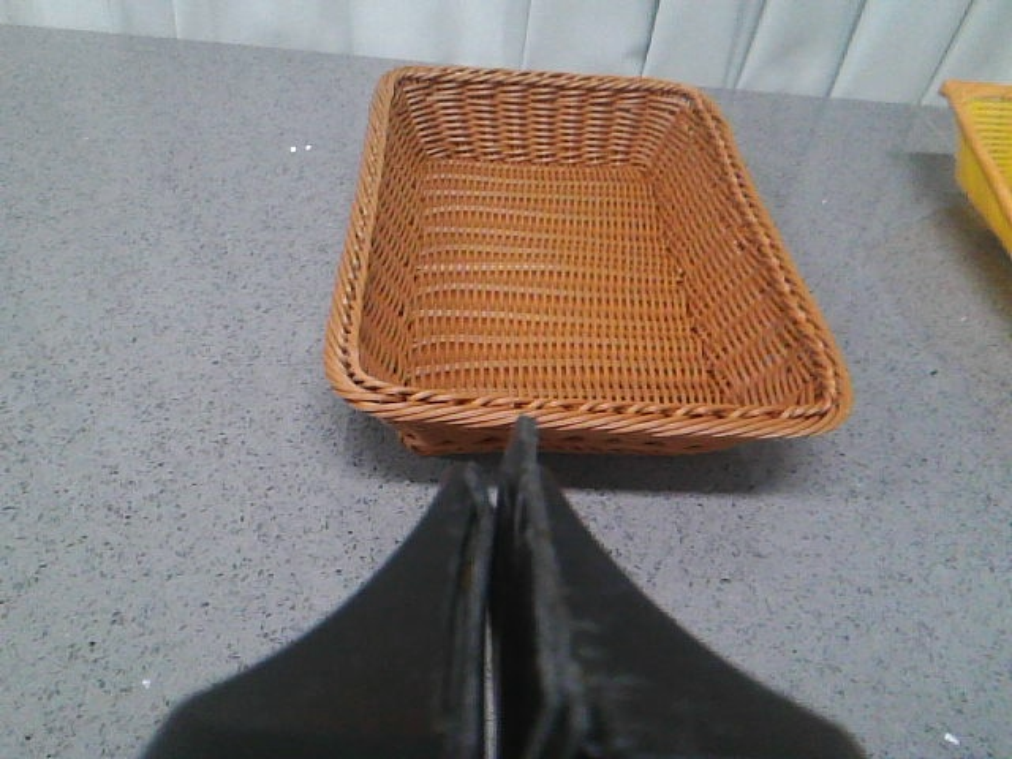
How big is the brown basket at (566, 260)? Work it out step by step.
True size ~ 24.2 cm
Edge pixels: (343, 260), (789, 260)
Size in the image = 789 - 343 = 446 px
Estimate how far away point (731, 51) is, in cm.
72.9
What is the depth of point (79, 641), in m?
0.307
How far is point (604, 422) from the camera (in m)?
0.334
